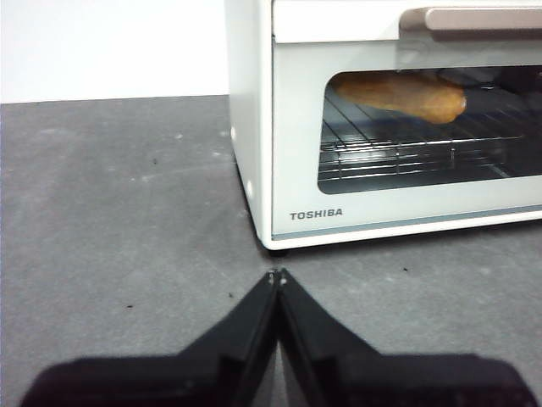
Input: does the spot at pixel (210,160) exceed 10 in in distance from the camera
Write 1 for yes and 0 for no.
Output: 1
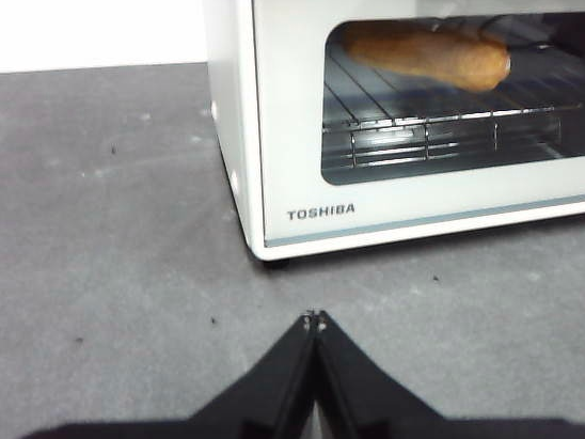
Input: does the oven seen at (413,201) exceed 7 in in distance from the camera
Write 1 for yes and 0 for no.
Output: 1
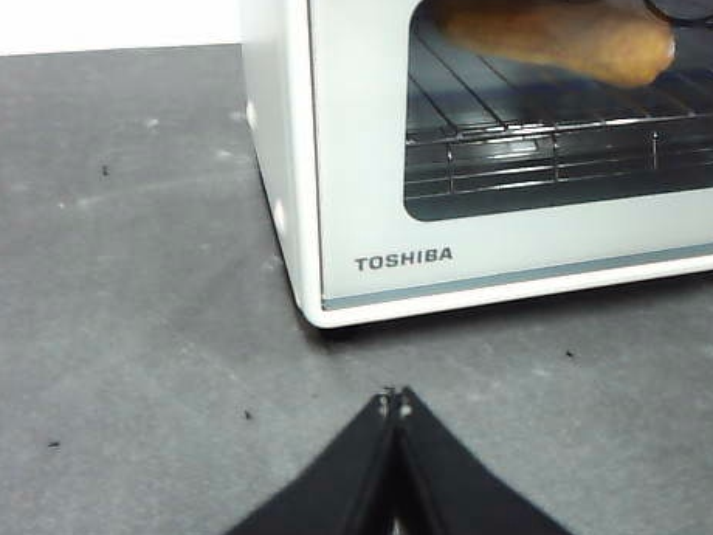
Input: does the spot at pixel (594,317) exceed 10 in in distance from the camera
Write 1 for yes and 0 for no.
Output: 1
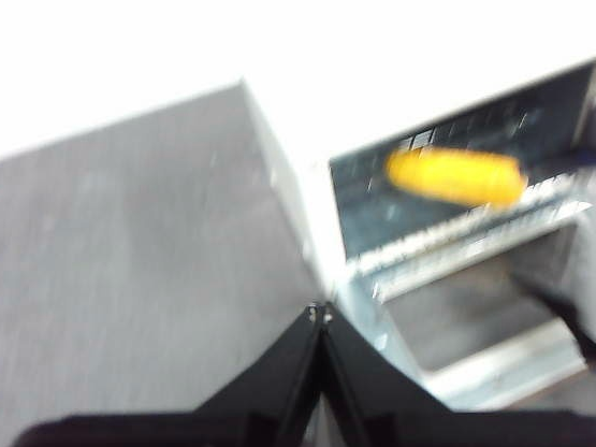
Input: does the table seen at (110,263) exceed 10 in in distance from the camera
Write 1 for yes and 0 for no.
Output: 1
